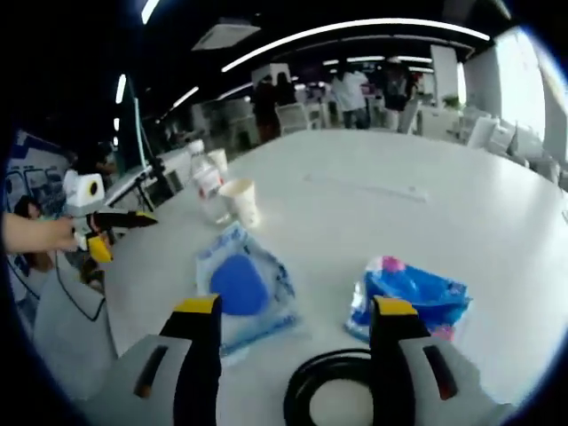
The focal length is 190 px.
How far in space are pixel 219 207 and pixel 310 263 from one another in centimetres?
21.9

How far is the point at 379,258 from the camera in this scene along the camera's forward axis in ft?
0.688

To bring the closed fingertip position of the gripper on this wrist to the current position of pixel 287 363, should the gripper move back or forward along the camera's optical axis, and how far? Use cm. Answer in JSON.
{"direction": "forward", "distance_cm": 2.0}

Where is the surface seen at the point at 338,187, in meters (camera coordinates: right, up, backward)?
(0.103, 0.064, -0.410)

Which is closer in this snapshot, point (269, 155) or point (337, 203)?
point (337, 203)

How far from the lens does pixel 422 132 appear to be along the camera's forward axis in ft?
6.806

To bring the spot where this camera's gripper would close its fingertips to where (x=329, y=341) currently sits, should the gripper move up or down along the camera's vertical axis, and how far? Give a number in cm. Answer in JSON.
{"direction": "down", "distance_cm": 7.4}

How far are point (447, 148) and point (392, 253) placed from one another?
26.22 inches

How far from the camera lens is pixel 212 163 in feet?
1.088

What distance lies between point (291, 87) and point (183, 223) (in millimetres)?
3136

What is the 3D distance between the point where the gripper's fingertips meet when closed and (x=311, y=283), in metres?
0.105

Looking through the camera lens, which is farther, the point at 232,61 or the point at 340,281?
the point at 232,61

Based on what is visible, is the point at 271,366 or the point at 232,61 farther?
the point at 232,61

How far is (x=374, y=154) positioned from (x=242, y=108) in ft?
15.796

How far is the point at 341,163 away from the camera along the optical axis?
20.66 inches

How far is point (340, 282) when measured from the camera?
22.0cm

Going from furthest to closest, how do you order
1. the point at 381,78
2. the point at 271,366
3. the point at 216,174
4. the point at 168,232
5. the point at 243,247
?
the point at 381,78, the point at 168,232, the point at 216,174, the point at 243,247, the point at 271,366

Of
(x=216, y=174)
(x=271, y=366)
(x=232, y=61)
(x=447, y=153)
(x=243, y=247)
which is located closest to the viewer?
(x=271, y=366)

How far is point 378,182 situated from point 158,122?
499.0 cm

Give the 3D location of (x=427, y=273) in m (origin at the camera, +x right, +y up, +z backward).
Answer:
(0.169, -0.072, -0.184)

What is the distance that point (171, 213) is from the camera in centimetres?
48.7

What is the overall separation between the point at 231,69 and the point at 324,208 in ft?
17.249

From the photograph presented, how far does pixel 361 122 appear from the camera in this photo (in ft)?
7.919

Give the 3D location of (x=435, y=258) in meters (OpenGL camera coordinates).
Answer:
(0.202, -0.060, -0.206)

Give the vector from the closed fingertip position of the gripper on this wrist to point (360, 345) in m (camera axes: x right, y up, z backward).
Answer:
(0.058, -0.076, -0.021)

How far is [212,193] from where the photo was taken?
0.341 m

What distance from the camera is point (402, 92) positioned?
5.520 ft
